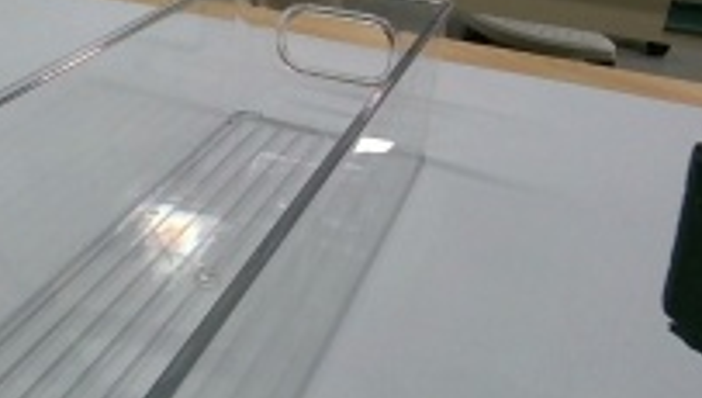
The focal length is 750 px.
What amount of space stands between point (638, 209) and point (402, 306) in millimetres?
124

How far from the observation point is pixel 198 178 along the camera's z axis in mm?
309

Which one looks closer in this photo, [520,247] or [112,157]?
[112,157]

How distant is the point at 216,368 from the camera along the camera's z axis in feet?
0.477

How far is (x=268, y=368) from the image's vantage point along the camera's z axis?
0.599ft

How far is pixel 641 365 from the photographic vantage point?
0.243 m

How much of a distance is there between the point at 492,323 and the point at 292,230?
0.374ft

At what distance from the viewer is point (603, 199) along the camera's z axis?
12.89 inches

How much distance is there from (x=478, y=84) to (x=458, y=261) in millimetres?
169

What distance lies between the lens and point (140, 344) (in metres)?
0.224

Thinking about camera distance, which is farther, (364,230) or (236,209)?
(236,209)

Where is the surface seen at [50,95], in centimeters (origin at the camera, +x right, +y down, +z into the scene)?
(-9.2, -3.2, 21.9)

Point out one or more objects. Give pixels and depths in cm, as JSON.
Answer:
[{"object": "tray", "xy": [212, 230], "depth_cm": 27.8}]

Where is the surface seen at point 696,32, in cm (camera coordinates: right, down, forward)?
(60.7, -29.8, 139.8)

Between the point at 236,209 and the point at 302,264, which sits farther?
the point at 236,209

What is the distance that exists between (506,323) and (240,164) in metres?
0.130

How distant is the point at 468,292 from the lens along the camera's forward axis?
263 millimetres

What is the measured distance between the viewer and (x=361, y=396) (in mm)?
218
